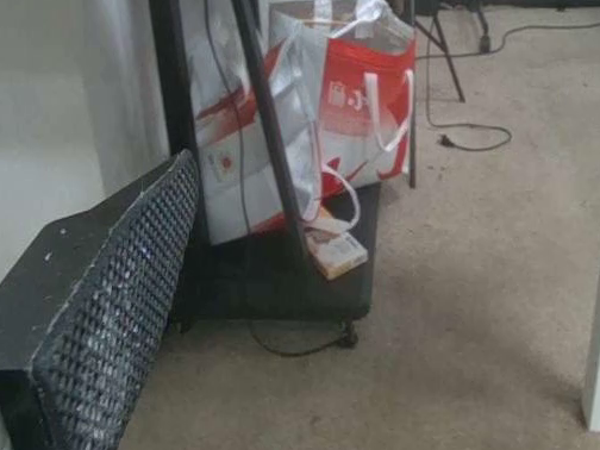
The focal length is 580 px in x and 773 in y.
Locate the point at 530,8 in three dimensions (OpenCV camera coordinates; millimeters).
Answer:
(1111, -781, 2629)

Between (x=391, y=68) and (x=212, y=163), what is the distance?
0.389 metres

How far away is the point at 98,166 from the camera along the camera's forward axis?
0.992m

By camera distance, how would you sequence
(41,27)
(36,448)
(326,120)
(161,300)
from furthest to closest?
1. (326,120)
2. (41,27)
3. (161,300)
4. (36,448)

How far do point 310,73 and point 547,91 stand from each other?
113.6 centimetres

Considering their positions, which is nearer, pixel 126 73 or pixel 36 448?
pixel 36 448

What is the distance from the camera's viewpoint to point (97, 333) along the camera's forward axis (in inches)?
3.61

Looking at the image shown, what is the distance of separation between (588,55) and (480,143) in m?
0.848

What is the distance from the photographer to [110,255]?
0.097m

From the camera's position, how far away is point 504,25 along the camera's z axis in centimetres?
246.8

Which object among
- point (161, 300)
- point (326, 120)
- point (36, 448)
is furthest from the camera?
point (326, 120)

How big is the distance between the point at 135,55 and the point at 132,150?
12.6cm

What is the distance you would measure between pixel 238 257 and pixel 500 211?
0.685 m

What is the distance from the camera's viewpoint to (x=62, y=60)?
3.056 feet

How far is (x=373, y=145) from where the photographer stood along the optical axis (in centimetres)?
123.9

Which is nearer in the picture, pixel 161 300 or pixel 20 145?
pixel 161 300

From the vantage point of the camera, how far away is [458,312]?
1.194 meters

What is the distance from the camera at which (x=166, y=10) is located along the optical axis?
3.250ft

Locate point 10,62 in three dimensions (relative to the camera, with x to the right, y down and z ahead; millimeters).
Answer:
(-440, -190, 946)

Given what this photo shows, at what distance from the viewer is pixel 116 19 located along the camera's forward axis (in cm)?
98.5

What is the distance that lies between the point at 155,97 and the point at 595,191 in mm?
1127

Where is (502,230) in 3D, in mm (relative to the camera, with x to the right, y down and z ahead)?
(500, 13, 1384)
